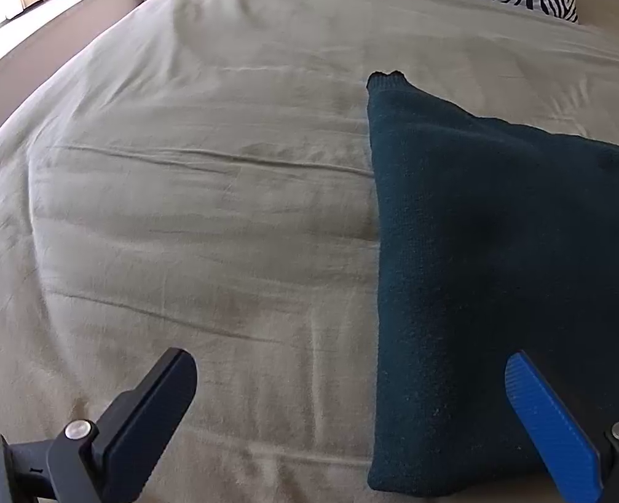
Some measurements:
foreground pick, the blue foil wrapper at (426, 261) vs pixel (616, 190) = not in view
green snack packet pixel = no green snack packet in view
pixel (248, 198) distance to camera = 27.6 cm
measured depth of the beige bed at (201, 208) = 27.2 cm
